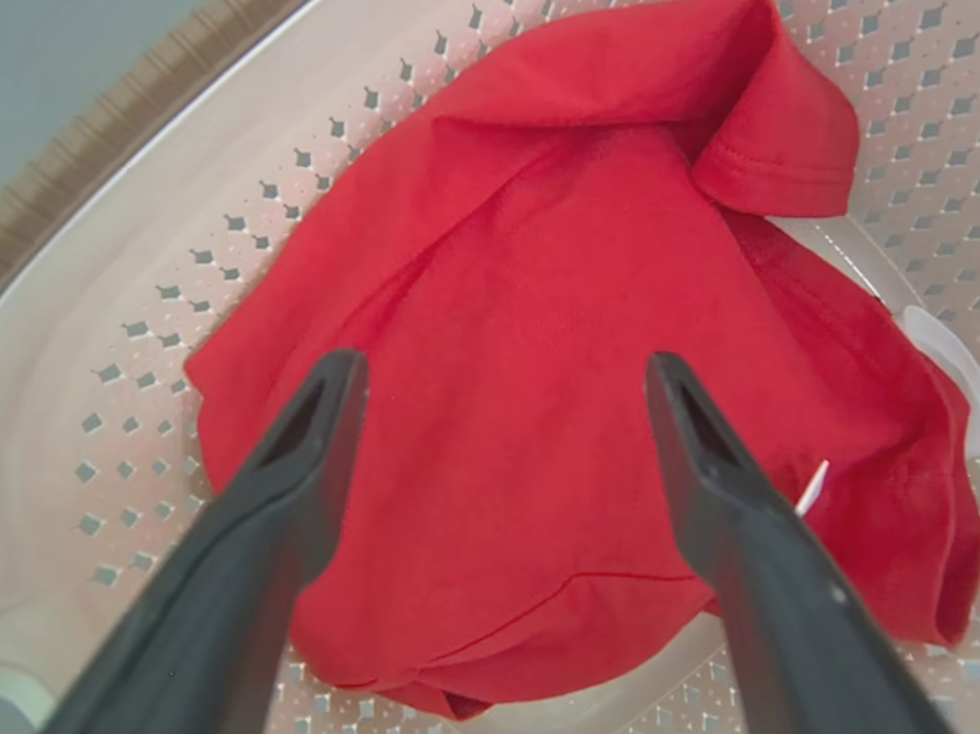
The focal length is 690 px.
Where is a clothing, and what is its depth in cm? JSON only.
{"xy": [567, 275], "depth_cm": 21.0}
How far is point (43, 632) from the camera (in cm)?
15.9
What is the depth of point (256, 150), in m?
0.19
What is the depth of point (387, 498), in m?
0.20
